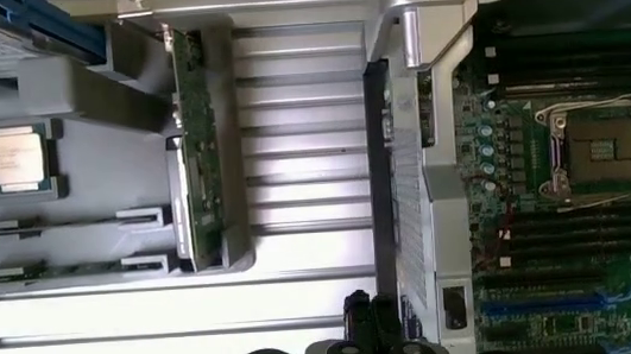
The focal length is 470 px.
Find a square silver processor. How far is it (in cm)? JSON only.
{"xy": [16, 149], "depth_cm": 35.3}
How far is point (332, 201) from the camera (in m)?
0.38
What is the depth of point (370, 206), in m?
0.38
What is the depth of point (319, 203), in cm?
37.7
